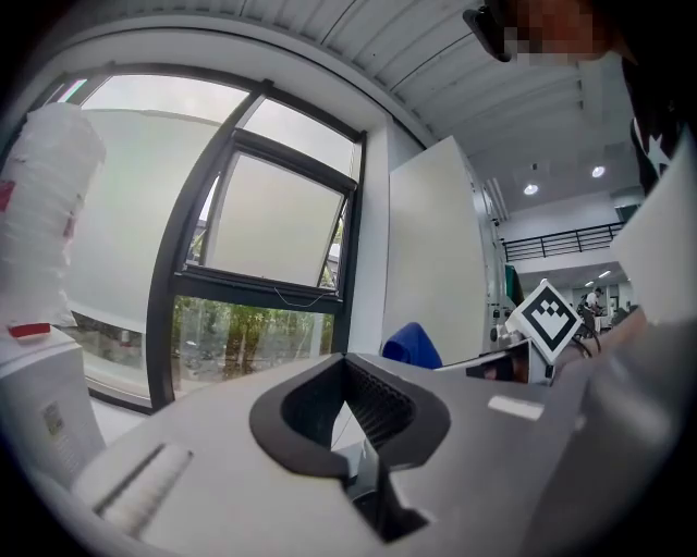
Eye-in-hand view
[request] Is it the blue cloth at pixel (410, 346) or the surface at (466, 330) that's farther from the camera?
A: the surface at (466, 330)
B: the blue cloth at pixel (410, 346)
[reply] A
[request] Is it the surface at (333, 267) or the surface at (439, 156) that's farther from the camera?
A: the surface at (333, 267)
B: the surface at (439, 156)
[reply] A
[request] Is it the surface at (332, 198) or the surface at (256, 147) that's farther from the camera?
A: the surface at (332, 198)
B: the surface at (256, 147)
[reply] A
